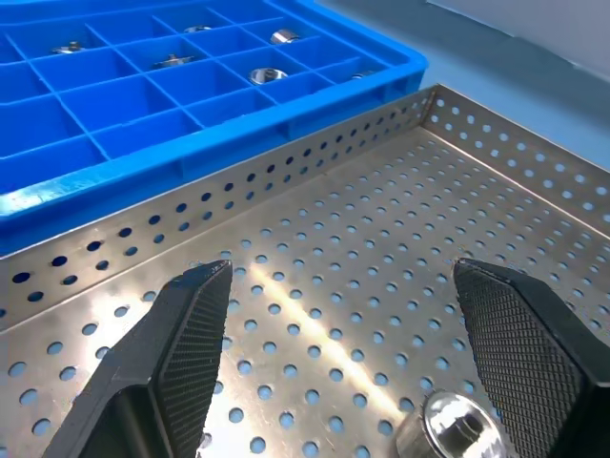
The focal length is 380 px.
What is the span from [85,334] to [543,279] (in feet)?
0.944

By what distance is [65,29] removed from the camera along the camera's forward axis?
34.6 centimetres

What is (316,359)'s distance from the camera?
0.197m

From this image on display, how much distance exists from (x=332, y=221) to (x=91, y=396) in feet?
0.735

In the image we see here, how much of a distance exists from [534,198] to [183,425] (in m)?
0.342

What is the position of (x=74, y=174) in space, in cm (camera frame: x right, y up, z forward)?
(-11.3, 2.8, 18.6)

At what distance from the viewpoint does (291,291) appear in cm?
22.5

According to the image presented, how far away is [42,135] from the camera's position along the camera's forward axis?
266mm

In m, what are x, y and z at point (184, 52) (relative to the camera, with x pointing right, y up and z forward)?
(-0.112, 0.171, 0.360)

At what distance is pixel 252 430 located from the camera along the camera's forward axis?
0.169m

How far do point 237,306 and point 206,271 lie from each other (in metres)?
0.132

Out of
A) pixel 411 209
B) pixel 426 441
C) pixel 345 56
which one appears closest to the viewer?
pixel 426 441

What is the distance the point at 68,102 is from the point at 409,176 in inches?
10.57

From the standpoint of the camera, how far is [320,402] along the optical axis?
0.596ft

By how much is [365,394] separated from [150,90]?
10.44 inches

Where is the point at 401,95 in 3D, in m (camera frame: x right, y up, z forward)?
(0.089, 0.117, 0.327)

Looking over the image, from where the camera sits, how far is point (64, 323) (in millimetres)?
194

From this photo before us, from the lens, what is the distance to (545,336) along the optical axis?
66 mm

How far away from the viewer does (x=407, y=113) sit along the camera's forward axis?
34.2 cm

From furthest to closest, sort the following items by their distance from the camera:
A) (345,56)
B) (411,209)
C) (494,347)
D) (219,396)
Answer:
1. (345,56)
2. (411,209)
3. (219,396)
4. (494,347)

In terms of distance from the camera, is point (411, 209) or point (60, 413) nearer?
point (60, 413)

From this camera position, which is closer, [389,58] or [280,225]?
[280,225]
